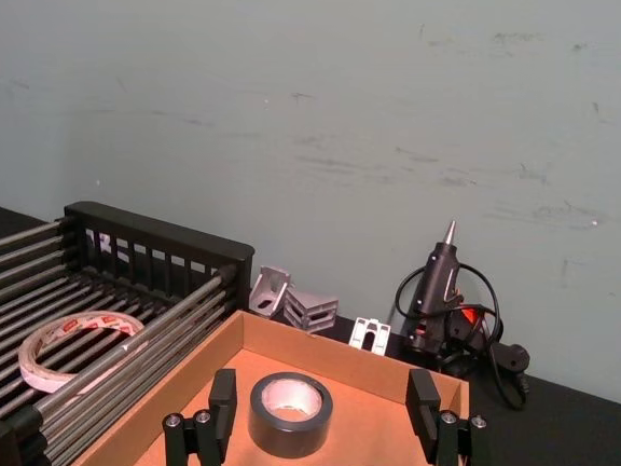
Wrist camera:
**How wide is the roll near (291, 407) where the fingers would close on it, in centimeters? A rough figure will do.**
5 centimetres

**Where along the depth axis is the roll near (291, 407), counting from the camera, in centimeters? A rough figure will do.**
33 centimetres

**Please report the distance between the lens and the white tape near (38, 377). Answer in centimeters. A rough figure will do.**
30 centimetres

